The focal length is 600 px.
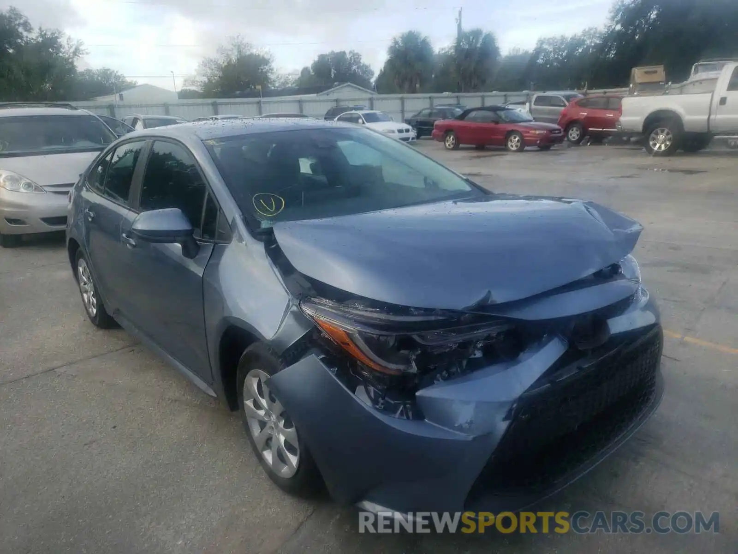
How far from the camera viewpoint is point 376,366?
214cm

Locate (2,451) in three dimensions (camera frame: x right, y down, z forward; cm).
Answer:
(-203, 97, 332)

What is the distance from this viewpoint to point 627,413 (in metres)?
2.58

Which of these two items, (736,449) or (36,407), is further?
(36,407)

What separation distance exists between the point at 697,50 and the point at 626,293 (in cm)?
4688

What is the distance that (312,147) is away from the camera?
3.62m

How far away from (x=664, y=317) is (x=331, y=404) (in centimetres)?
348

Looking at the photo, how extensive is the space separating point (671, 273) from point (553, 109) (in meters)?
20.7

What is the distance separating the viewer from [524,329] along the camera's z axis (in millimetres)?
2221

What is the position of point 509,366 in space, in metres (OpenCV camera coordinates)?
(0.50, 0.32, 2.12)

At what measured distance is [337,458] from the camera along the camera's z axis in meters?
2.23

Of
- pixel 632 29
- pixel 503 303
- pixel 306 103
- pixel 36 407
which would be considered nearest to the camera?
pixel 503 303

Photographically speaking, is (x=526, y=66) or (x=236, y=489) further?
(x=526, y=66)

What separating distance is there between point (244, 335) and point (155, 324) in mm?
1210

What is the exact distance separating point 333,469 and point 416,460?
381 millimetres

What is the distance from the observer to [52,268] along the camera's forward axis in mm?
7113

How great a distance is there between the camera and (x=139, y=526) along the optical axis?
106 inches

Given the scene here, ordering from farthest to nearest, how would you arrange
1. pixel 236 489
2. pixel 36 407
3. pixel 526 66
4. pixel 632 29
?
pixel 526 66 > pixel 632 29 > pixel 36 407 > pixel 236 489

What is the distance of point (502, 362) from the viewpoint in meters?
2.15

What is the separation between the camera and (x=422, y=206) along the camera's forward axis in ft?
10.5

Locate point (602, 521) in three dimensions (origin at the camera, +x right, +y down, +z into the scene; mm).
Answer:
(988, 1033, 2533)

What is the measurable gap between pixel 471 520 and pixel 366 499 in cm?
39

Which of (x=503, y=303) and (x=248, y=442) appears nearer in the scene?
(x=503, y=303)
